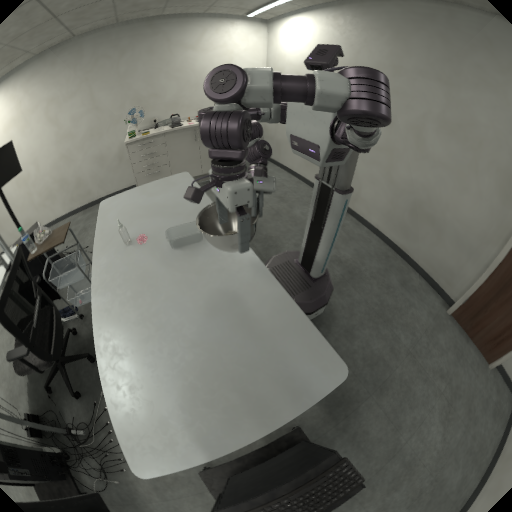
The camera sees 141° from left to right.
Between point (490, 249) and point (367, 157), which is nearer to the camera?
point (490, 249)

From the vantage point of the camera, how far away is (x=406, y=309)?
1.445 metres

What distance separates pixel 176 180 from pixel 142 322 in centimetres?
104.7

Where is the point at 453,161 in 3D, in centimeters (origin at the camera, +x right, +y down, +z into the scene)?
(163.0, -78.0, 103.1)

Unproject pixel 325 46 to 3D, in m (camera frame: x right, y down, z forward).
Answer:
(0.248, -0.747, 0.440)

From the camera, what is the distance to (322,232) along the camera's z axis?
1110mm

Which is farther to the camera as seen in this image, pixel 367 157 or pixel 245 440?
pixel 367 157

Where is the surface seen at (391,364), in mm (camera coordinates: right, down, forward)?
(976, 781, 1134)

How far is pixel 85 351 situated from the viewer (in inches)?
43.79

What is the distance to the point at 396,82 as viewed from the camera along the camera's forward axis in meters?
1.110

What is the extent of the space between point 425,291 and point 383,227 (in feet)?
2.766

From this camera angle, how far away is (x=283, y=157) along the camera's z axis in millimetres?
3150

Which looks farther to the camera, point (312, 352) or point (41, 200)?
point (41, 200)

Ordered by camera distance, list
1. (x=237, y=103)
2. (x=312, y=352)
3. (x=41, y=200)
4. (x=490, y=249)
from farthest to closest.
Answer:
(x=41, y=200) → (x=490, y=249) → (x=312, y=352) → (x=237, y=103)

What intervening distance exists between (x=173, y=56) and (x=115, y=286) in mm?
3104

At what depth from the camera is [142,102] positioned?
203.1 cm

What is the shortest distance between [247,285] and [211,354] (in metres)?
0.271

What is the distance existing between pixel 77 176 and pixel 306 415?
3847mm

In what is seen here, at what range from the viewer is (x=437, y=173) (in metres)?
1.219

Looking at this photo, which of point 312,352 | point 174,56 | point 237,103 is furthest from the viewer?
point 174,56

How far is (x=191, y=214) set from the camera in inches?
39.98

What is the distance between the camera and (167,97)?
2.166 m

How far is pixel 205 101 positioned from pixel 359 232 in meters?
2.852
